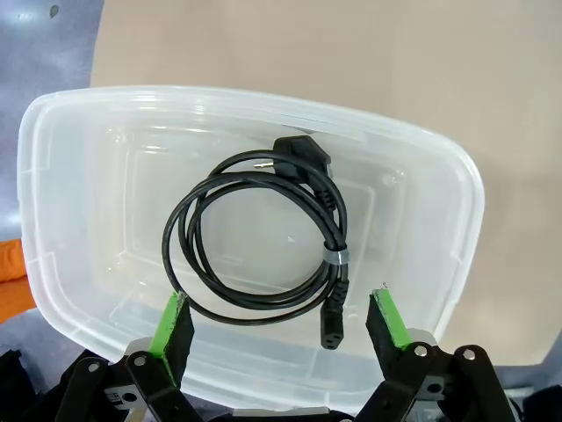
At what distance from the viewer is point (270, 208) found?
0.943 ft

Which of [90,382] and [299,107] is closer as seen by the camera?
[90,382]

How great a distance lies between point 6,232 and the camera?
1.551 metres

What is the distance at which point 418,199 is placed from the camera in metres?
0.264

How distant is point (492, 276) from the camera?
0.881ft

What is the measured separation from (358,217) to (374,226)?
1.7 cm

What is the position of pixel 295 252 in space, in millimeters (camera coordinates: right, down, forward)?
(14, 34, 294)

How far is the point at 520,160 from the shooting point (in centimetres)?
23.7

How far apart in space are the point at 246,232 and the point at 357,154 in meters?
0.124

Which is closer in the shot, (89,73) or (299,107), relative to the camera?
(299,107)

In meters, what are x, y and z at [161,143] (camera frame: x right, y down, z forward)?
(-0.116, -0.070, 0.290)

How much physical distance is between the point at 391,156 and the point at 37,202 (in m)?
0.310

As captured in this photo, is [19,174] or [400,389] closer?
[400,389]

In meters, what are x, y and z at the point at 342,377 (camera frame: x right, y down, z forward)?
(0.055, 0.142, 0.253)

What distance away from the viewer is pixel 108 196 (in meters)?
0.307

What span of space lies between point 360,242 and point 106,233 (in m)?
0.267

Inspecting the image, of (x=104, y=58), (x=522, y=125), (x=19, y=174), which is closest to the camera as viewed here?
(x=19, y=174)

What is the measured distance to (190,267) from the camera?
0.316m

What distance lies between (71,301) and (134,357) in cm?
23.0

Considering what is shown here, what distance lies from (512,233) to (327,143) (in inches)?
8.02

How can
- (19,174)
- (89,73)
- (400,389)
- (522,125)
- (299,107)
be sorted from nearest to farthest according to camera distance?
1. (400,389)
2. (299,107)
3. (19,174)
4. (522,125)
5. (89,73)

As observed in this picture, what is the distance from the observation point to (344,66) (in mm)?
248

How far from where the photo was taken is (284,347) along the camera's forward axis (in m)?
0.292
